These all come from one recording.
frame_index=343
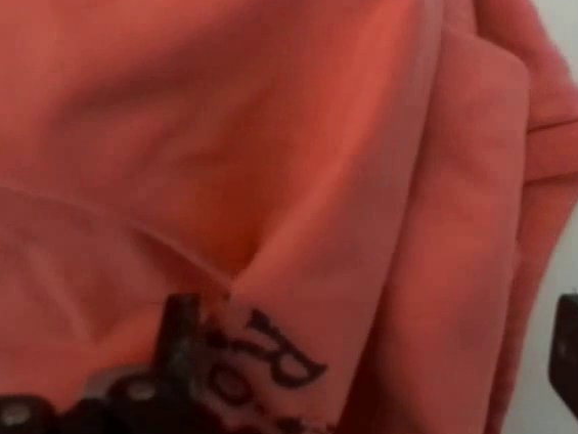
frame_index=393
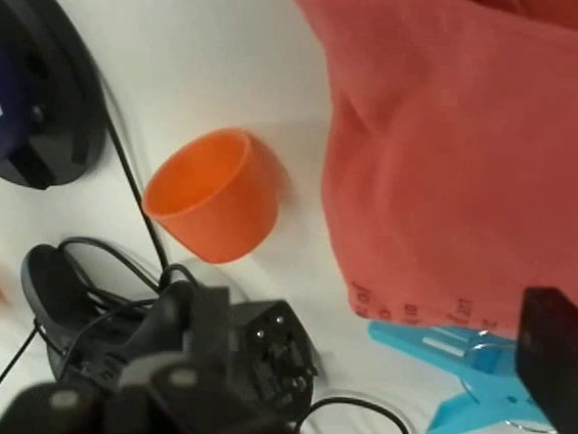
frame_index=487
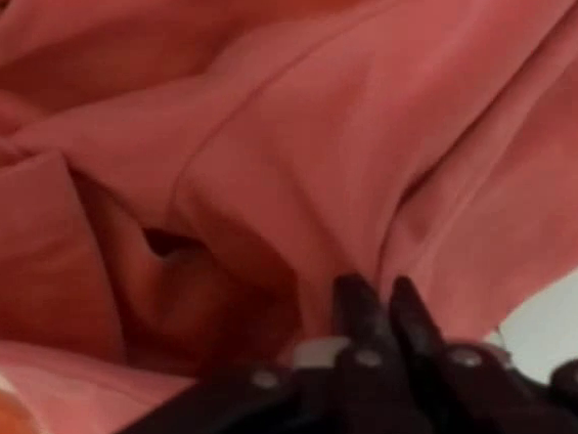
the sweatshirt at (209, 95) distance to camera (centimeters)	19
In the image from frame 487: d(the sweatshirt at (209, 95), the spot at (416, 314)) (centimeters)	8
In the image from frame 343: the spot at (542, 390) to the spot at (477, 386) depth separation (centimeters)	7
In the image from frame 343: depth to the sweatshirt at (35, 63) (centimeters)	13
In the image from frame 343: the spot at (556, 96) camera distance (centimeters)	20
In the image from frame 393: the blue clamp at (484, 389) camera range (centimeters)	34
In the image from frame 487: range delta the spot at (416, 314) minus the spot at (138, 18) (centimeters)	-6
